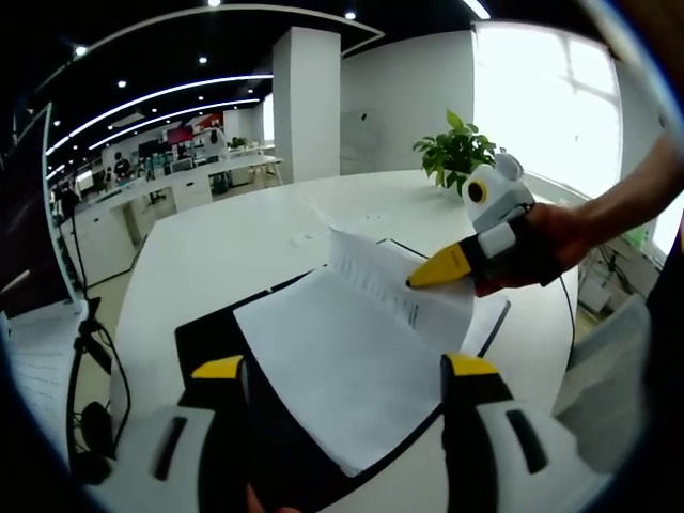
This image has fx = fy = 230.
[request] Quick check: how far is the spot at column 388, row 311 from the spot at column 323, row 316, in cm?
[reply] 9.6
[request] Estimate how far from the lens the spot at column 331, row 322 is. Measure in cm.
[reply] 30.9
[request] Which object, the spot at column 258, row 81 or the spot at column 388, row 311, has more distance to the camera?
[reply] spot at column 258, row 81
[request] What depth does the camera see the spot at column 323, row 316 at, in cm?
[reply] 31.8
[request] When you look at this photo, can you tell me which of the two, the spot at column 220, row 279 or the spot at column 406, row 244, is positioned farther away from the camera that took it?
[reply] spot at column 406, row 244
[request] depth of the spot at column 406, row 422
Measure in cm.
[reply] 18.0
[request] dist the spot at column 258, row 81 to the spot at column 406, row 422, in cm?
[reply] 727.8
